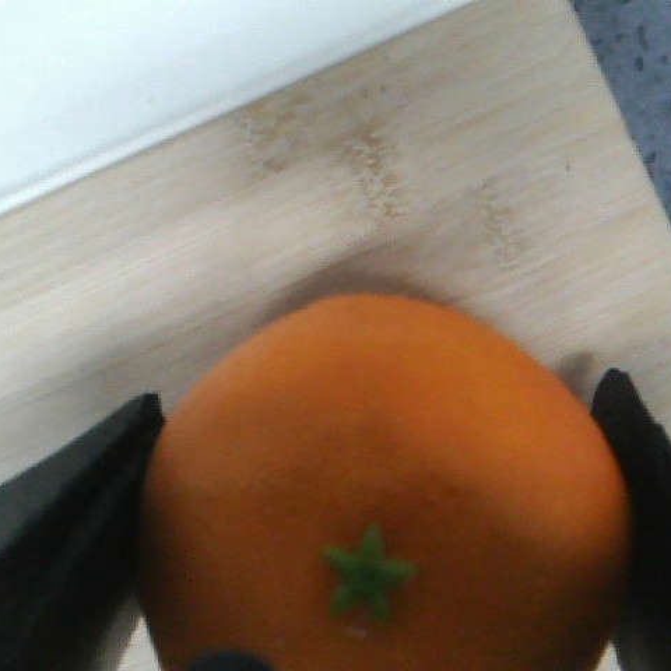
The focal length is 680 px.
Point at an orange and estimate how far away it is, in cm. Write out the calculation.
Location: (386, 413)
Opposite edges: (146, 482), (622, 482)
Span in pixels = 622 - 146 = 476 px
Real span: about 6.6 cm
Distance = focal length * real span / span in pixels = 680 * 6.6 / 476 = 9.4 cm
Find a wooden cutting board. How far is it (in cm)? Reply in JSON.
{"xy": [457, 167], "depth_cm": 14.2}
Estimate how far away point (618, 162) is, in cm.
14.1
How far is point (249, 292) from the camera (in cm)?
14.2
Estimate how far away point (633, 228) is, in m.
0.14
